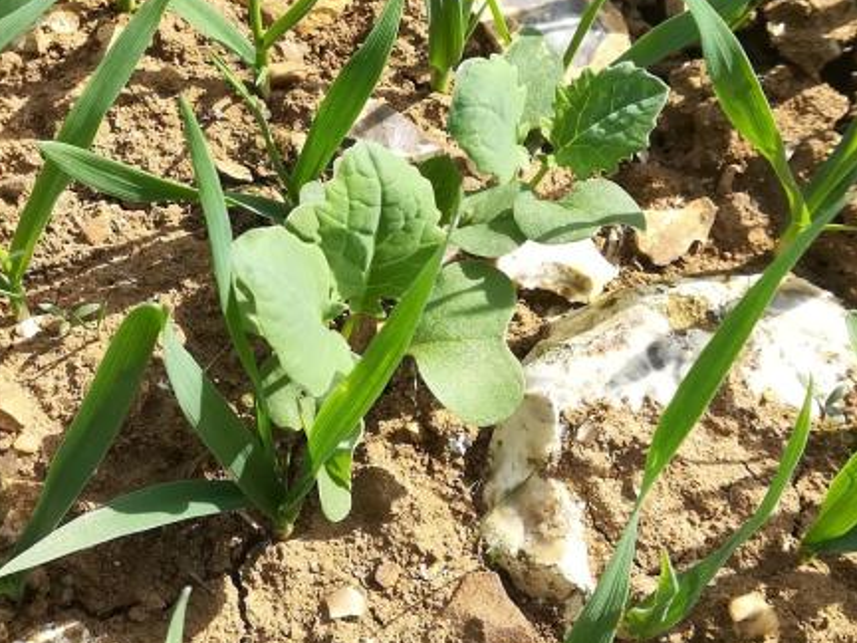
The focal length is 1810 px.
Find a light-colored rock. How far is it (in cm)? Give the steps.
Position in the image: (623, 393)
Endpoints: (481, 528), (826, 292)
Span in the image = sqrt((826 - 481)^2 + (528 - 292)^2) = 418 px
Physical span: about 9.1 cm
Depth = focal length * physical span / span in the image = 1810 * 9.1 / 418 = 39.4 cm
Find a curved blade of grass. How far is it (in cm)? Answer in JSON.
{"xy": [40, 554], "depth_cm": 34.1}
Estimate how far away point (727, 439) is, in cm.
39.1
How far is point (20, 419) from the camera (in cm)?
39.7
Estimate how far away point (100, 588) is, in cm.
38.0
